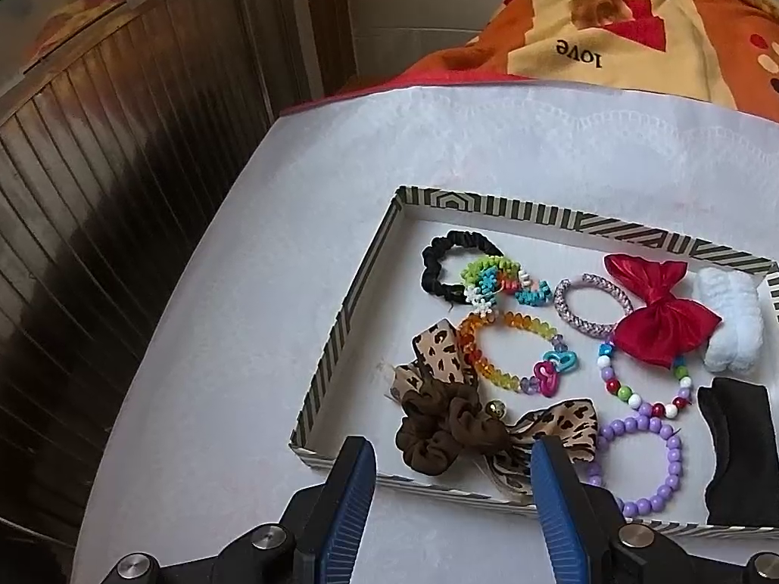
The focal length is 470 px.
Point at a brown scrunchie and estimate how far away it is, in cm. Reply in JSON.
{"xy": [447, 420], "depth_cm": 24.4}
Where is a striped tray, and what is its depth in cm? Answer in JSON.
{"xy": [502, 215], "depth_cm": 36.4}
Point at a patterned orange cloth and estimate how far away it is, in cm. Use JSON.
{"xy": [633, 13], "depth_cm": 46.9}
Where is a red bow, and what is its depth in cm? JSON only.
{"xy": [662, 330], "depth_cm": 30.0}
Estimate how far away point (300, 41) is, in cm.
60.8
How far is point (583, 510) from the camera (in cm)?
8.2
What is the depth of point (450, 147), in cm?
40.7
